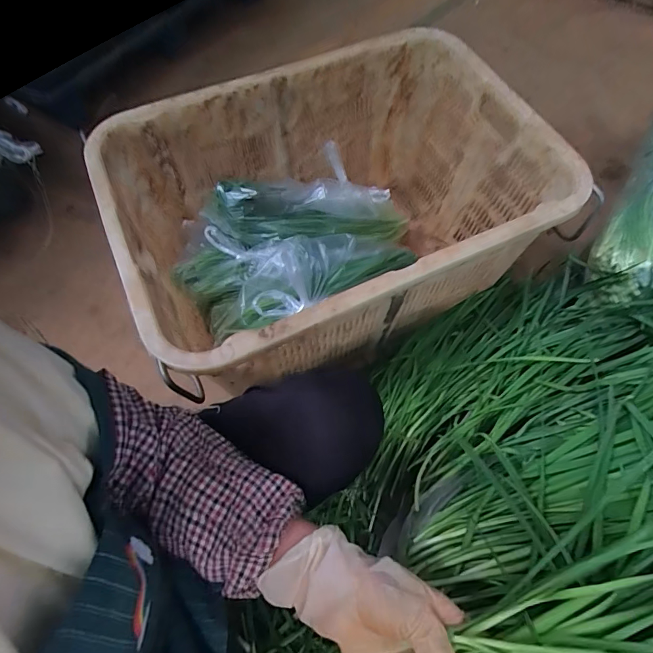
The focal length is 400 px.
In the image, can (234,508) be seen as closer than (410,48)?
Yes

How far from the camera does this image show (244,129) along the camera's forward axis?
798 mm

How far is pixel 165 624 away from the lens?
341 millimetres

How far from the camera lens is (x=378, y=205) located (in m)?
0.886

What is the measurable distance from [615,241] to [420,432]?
1.442 ft

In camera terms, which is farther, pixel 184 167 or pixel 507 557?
pixel 184 167

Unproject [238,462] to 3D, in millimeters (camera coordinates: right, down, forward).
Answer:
(-72, 111, 334)

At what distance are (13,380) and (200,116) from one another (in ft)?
2.106

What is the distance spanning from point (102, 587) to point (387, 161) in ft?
3.715

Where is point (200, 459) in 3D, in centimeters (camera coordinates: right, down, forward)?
(-10.4, 10.9, 33.3)

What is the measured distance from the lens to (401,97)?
1011 millimetres

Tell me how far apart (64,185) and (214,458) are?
3.774 feet

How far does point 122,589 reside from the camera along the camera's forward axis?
0.758 ft

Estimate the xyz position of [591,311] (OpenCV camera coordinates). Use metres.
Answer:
(0.438, -0.025, 0.663)

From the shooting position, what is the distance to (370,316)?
66.5 cm

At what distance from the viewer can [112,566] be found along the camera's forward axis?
0.753 ft

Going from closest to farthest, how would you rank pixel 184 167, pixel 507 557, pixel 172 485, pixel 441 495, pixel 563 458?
pixel 172 485 < pixel 507 557 < pixel 563 458 < pixel 441 495 < pixel 184 167

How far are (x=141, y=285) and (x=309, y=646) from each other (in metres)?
0.568

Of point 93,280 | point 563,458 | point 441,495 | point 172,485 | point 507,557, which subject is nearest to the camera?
point 172,485

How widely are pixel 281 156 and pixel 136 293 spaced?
57.7 cm

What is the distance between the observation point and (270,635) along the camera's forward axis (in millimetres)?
604

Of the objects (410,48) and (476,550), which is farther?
(410,48)

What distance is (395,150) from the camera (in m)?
1.193
